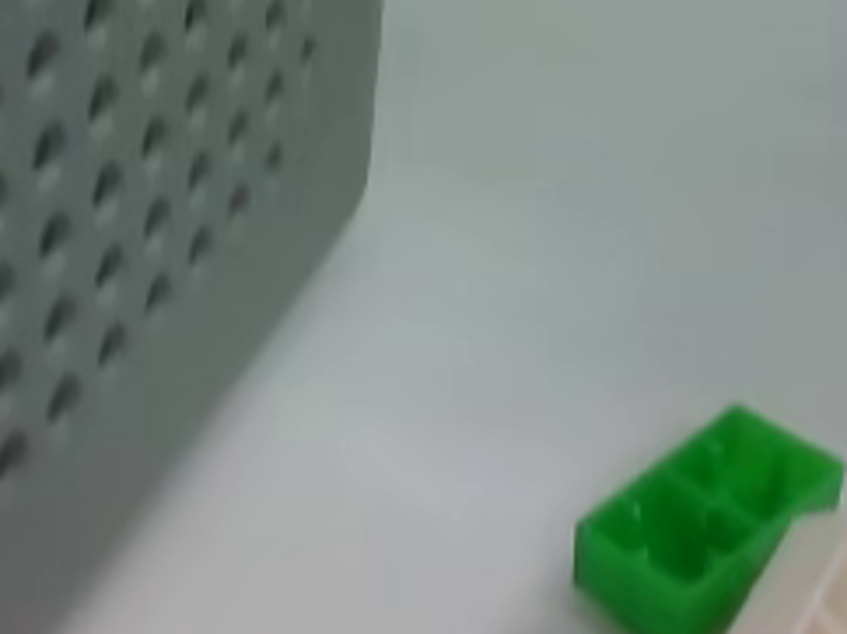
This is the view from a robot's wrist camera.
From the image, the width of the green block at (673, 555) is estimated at 17 mm.
